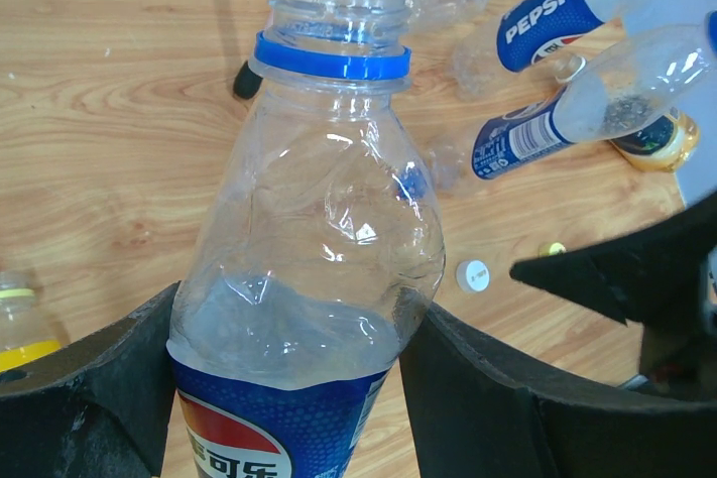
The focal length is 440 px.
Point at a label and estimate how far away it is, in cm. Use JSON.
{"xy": [269, 435], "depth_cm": 11.5}
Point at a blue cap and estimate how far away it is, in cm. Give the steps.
Location: (359, 68)
Edges: (254, 50), (408, 67)
Apparent span = sqrt((408 - 254)^2 + (67 - 50)^2) = 155 px
Real span: about 3.2 cm
Depth = focal length * real span / apparent span = 440 * 3.2 / 155 = 9.1 cm
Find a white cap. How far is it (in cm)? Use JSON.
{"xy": [472, 271], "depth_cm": 39.9}
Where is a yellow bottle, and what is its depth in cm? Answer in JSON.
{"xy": [14, 319], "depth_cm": 25.6}
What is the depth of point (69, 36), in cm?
30.4
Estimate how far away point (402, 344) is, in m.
0.115
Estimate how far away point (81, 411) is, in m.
0.070
